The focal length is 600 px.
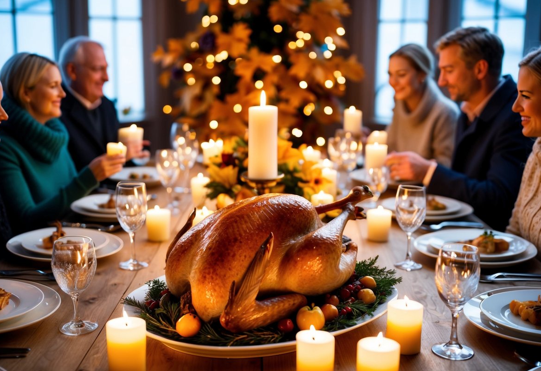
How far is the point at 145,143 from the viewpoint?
297 cm

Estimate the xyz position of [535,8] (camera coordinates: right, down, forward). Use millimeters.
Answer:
(1606, -1075, 3628)

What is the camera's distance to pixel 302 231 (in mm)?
1150

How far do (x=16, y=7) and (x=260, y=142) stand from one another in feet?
10.1

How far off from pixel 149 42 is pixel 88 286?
382cm

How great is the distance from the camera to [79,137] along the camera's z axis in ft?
10.3

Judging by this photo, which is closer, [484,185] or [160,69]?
[484,185]

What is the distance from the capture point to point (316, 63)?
14.2 ft

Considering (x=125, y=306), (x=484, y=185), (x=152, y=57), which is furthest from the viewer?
(x=152, y=57)

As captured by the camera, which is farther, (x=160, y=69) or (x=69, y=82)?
(x=160, y=69)

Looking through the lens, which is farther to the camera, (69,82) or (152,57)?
(152,57)

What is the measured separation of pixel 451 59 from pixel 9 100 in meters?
1.90

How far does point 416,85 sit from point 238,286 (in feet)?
8.50

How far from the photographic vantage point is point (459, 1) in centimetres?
435

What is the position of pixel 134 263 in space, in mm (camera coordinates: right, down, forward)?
(-351, 202, 1547)

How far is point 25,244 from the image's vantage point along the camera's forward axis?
158 cm

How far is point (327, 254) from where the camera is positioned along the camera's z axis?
110cm

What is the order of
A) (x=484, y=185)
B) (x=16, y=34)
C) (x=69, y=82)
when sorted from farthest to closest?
(x=16, y=34) → (x=69, y=82) → (x=484, y=185)

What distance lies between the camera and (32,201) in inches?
87.9

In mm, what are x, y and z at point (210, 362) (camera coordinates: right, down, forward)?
(-102, 302, 1020)

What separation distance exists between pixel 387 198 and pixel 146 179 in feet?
3.34

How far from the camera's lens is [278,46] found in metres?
4.36

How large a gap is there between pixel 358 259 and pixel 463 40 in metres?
1.52
